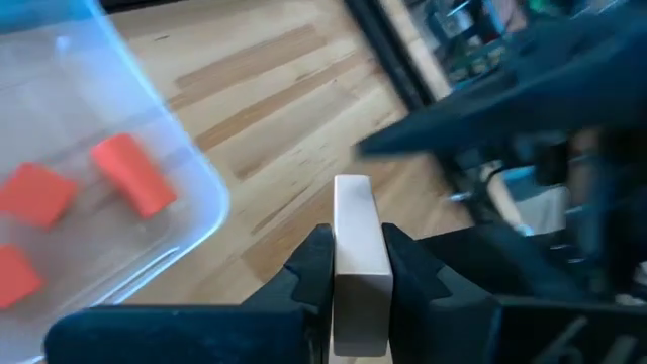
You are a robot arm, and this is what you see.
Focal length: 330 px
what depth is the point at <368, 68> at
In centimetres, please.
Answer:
Somewhere near 50.9 centimetres.
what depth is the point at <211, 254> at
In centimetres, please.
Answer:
Somewhere near 28.5 centimetres.
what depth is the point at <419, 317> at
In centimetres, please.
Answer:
Somewhere near 6.6 centimetres.
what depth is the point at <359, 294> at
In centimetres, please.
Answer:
Somewhere near 7.9 centimetres.
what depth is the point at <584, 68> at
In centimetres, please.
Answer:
Somewhere near 10.1 centimetres.
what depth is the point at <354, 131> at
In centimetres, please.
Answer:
Somewhere near 44.8 centimetres.
